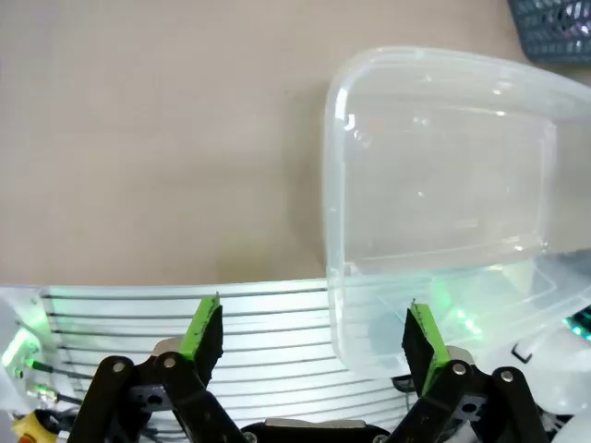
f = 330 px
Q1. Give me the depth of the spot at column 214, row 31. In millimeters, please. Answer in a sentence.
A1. In this image, the depth of the spot at column 214, row 31 is roughly 223 mm.

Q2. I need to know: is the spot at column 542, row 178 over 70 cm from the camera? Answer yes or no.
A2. No.

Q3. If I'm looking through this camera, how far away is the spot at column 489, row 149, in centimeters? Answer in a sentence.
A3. The range from the camera to the spot at column 489, row 149 is 28.6 cm.

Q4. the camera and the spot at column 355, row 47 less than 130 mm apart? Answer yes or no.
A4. No.

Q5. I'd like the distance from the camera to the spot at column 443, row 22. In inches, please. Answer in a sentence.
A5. The spot at column 443, row 22 sits 9.7 in from the camera.

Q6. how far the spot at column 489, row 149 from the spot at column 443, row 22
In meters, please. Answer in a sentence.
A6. The spot at column 489, row 149 and the spot at column 443, row 22 sit about 0.131 m from each other.

